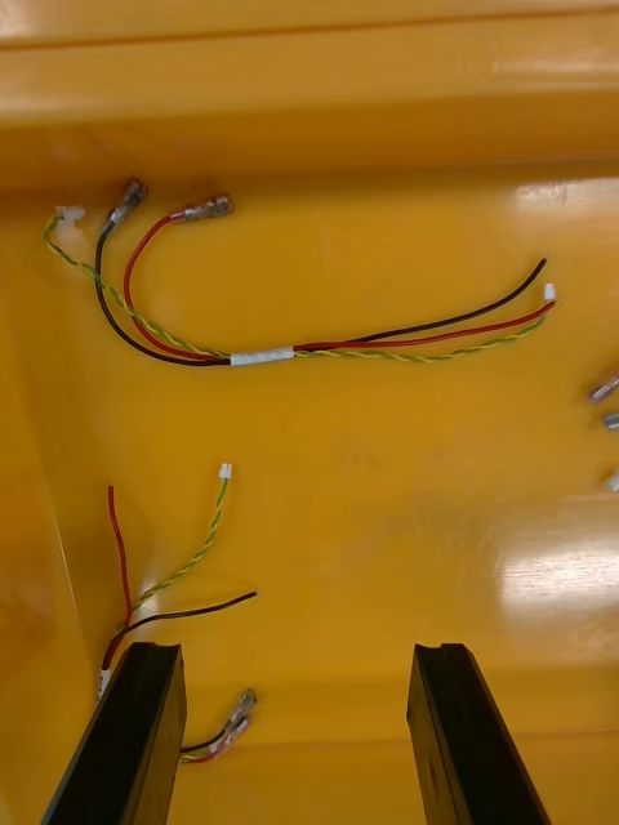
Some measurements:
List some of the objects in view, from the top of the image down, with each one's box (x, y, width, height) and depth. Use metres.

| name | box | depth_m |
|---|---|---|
| wire harness | [44, 180, 512, 187] | 0.194 |
| wire harness | [97, 463, 162, 300] | 0.249 |

